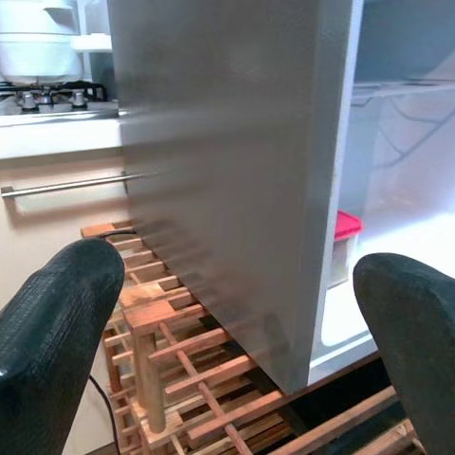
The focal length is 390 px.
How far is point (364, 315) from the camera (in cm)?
10.0
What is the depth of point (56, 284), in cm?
7.1
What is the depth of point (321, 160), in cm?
22.4
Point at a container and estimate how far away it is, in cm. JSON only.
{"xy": [348, 229], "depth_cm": 33.6}
